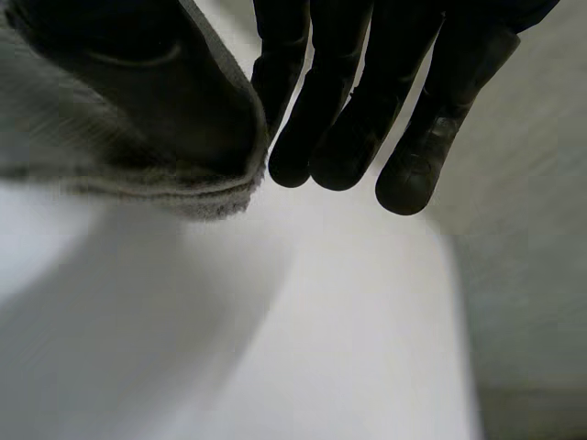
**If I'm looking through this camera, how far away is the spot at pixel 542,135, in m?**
Approx. 0.579 metres

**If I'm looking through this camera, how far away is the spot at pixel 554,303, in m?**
Approx. 0.680 metres

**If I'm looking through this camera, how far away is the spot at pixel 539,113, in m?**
Approx. 0.568 metres

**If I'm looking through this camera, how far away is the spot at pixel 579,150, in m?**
Approx. 0.571 metres

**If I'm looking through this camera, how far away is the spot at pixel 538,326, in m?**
Approx. 0.708 metres

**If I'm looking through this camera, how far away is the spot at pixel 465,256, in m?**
Approx. 0.710 metres

